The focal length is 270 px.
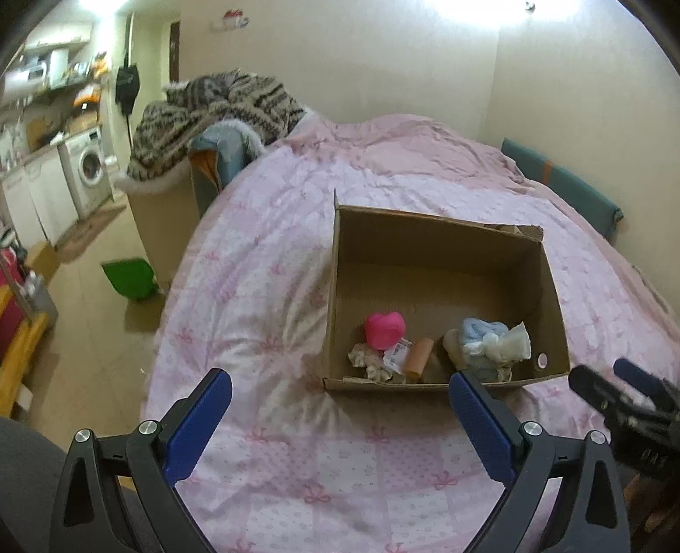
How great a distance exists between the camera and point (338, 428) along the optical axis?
245 mm

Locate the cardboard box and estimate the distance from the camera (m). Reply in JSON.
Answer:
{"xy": [435, 239], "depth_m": 0.321}

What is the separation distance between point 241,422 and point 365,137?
1.444 meters

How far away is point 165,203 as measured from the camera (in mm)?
671

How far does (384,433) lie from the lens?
244 mm

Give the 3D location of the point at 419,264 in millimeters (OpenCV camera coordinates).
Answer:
(113, -18, 371)

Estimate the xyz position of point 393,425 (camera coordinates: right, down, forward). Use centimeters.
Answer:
(5.7, 15.7, 25.2)

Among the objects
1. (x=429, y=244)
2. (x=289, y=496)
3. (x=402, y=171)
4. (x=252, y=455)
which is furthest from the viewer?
(x=402, y=171)

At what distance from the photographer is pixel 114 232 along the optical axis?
146.1 centimetres

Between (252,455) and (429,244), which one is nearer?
(252,455)

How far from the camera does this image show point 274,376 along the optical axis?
28.1cm

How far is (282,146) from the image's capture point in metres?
0.777

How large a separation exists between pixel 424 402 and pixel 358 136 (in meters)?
1.401

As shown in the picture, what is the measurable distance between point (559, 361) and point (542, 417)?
77 millimetres

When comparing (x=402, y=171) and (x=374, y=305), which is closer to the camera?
(x=374, y=305)

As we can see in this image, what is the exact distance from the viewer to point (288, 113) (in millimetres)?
854

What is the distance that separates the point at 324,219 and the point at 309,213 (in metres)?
0.036

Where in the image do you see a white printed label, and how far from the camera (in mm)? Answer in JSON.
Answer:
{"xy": [398, 352], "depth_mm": 304}

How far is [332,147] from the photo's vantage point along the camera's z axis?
1049 millimetres
